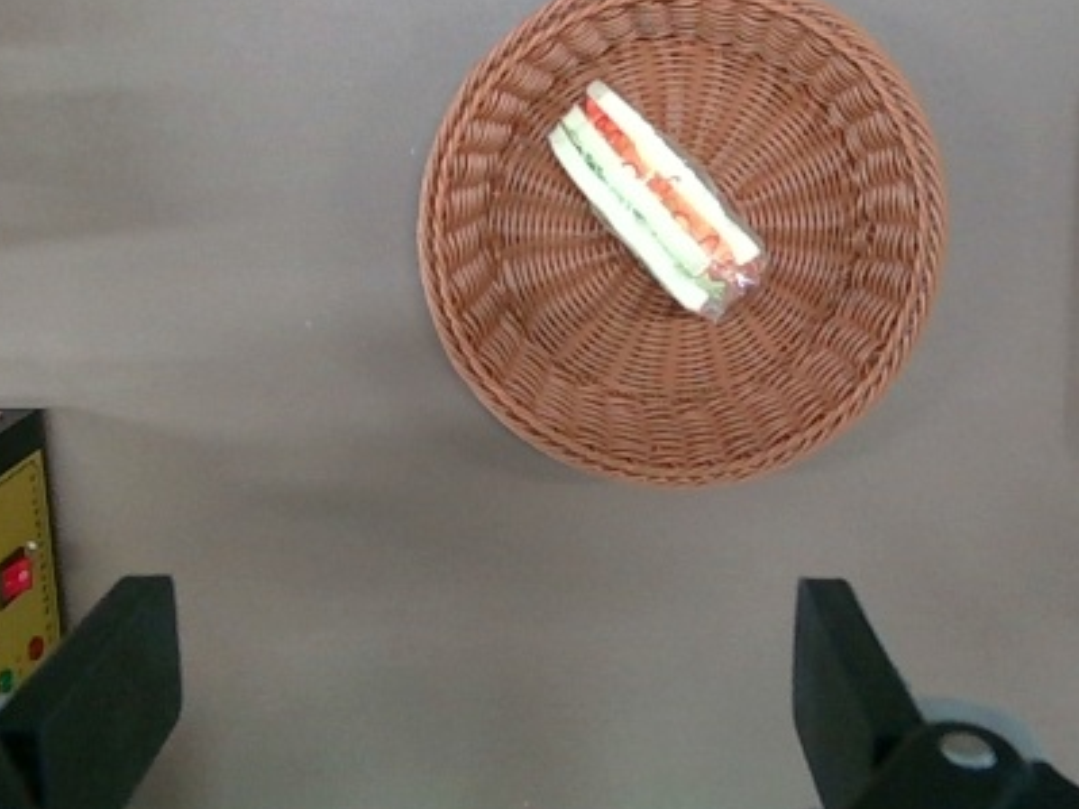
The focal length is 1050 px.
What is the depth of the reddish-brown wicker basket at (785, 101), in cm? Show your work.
Actual span ≈ 28.9 cm
Edges: (420, 224), (942, 224)
Span in pixels = 942 - 420 = 522 px
Depth = focal length * actual span / span in pixels = 1050 * 28.9 / 522 = 58.1 cm
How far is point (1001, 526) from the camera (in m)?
0.672
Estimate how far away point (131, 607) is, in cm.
13.4
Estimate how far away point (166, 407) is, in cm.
65.9
